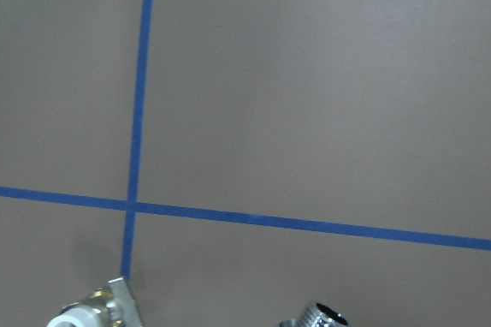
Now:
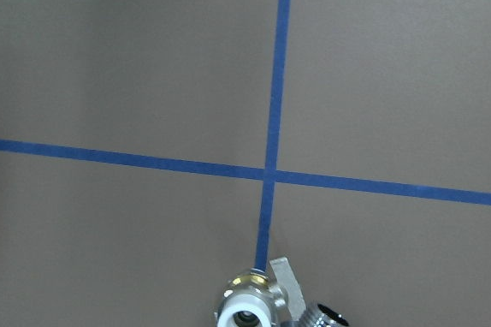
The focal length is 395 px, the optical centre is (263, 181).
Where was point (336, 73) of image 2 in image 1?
[186, 119]
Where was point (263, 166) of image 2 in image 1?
[125, 198]
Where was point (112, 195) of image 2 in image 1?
[1, 223]
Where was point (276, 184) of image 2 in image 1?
[137, 214]
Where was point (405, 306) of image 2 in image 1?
[244, 318]
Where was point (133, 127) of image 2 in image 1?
[18, 165]
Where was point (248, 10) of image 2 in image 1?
[113, 67]
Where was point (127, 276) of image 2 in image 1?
[14, 292]
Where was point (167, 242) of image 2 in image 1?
[46, 263]
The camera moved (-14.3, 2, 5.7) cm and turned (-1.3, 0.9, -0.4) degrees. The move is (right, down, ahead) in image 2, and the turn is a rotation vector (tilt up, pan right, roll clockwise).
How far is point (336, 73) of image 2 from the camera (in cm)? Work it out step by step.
In image 1: (186, 119)
Lens distortion: small
With the camera's turn undone = (186, 119) rotated by (1.3, -0.9, 0.4) degrees = (180, 109)
Parallax in x = 180 - 336 = -156 px
Pixels from centre = 180 - 263 = -83 px
Depth = (focal length · move right - pixels from centre · move ahead) / parallax = (395 · (-14.3) - (-83) · 5.7) / (-156) = (-5648.5 - (-473.1)) / (-156) = -5175.4 / (-156) = 33.2 cm
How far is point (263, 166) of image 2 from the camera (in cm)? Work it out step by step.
In image 1: (125, 198)
Lens distortion: small
With the camera's turn undone = (125, 198) rotated by (1.3, -0.9, 0.4) degrees = (118, 188)
Parallax in x = 118 - 263 = -145 px
Pixels from centre = 118 - 263 = -145 px
Depth = (focal length · move right - pixels from centre · move ahead) / parallax = (395 · (-14.3) - (-145) · 5.7) / (-145) = (-5648.5 - (-826.5)) / (-145) = -4822 / (-145) = 33.3 cm
